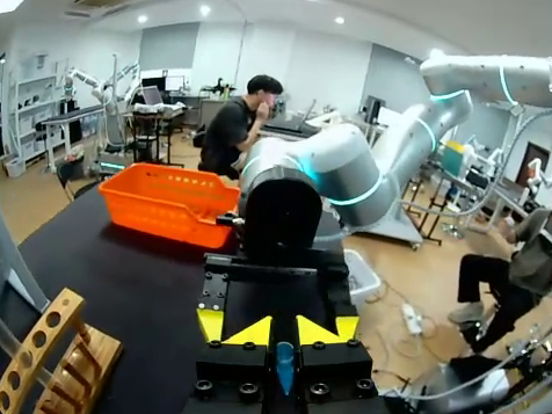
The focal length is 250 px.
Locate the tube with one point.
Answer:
(284, 367)

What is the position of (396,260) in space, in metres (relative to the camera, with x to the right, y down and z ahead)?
(0.983, 0.424, 1.816)

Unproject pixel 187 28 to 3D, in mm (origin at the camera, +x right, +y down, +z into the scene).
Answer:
(-2029, -4130, 4273)

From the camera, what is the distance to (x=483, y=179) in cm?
224.5

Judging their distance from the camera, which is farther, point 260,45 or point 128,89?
point 260,45

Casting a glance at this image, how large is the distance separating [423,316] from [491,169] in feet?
12.939

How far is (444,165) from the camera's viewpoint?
2021mm

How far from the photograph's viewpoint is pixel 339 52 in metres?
4.180

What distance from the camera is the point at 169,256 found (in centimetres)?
39.9

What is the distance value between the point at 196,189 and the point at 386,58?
531.4 centimetres

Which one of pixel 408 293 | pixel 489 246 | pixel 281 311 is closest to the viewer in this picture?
pixel 281 311

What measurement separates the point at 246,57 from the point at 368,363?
5.511 metres

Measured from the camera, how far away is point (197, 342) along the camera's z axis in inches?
10.55

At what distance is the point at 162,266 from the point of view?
376 millimetres

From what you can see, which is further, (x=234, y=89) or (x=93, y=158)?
(x=234, y=89)

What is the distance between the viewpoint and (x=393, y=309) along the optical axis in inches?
52.53

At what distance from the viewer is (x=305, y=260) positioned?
0.777 feet

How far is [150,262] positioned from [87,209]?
280 mm
